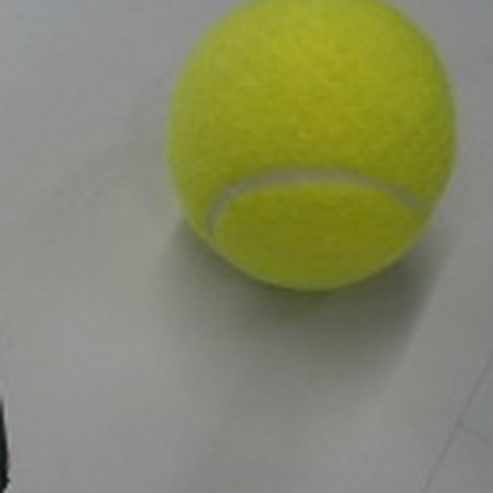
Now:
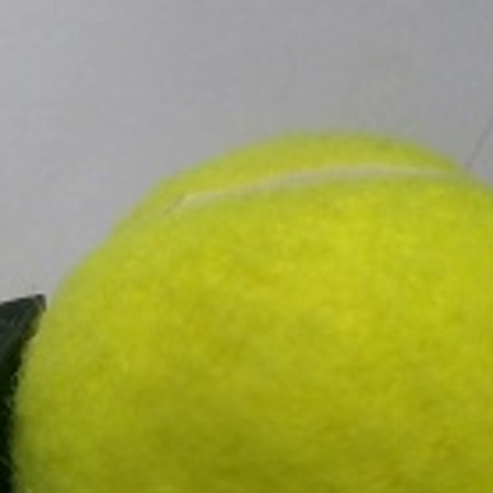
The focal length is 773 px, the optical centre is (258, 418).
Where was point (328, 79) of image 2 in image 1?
hidden
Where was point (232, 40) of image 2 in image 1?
hidden
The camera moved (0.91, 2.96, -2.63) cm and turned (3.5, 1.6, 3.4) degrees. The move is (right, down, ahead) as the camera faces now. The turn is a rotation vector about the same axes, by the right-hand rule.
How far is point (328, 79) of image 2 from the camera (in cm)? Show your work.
Match in image 1: hidden, so can't triangulate
Depth by eye ≈ 28.2 cm
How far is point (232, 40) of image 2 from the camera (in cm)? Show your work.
Match in image 1: hidden, so can't triangulate
Depth by eye ≈ 28.5 cm
